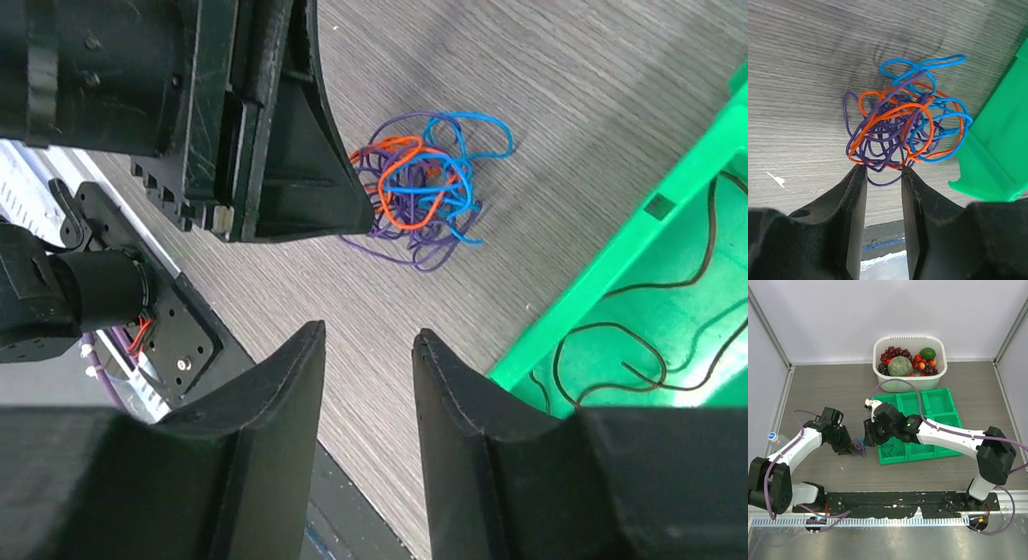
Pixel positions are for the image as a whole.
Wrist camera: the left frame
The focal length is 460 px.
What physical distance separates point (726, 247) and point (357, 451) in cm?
24.2

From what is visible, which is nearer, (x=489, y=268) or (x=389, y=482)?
(x=489, y=268)

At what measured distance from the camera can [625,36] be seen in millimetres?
214

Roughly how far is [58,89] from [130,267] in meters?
0.265

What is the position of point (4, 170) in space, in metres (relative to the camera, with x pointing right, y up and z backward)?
(-0.375, 0.110, -0.458)

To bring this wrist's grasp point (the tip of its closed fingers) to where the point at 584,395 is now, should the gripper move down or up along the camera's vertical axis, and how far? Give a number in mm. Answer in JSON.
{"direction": "down", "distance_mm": 43}

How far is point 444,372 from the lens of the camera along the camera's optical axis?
0.329ft

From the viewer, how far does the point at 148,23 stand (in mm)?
130

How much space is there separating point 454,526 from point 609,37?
234 mm

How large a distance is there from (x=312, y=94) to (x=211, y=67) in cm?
4.3

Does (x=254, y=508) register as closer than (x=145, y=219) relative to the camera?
Yes

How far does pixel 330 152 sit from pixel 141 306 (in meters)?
0.259

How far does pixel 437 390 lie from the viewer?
9.1 cm

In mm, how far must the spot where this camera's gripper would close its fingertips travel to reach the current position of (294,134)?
83

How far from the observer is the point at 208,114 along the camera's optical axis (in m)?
0.139

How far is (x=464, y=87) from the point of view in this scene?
25.0 cm

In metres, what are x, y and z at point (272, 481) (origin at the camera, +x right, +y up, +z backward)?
(-0.016, -0.031, -0.071)

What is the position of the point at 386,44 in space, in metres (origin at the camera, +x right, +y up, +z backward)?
(0.006, 0.138, -0.267)

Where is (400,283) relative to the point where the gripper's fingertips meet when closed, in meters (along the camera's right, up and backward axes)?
(0.018, 0.015, -0.133)

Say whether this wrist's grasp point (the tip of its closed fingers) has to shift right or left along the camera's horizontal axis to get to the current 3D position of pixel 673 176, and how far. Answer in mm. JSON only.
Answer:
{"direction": "right", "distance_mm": 97}

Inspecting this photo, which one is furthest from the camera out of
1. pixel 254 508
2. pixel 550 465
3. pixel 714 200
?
pixel 714 200

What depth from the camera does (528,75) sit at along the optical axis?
0.770 feet

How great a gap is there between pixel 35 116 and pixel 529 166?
0.688 ft

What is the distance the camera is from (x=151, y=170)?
0.551 ft

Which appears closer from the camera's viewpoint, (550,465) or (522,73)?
(550,465)

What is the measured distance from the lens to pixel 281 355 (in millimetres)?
112

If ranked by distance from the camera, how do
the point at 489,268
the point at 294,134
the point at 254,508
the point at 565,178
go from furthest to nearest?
the point at 489,268
the point at 565,178
the point at 294,134
the point at 254,508
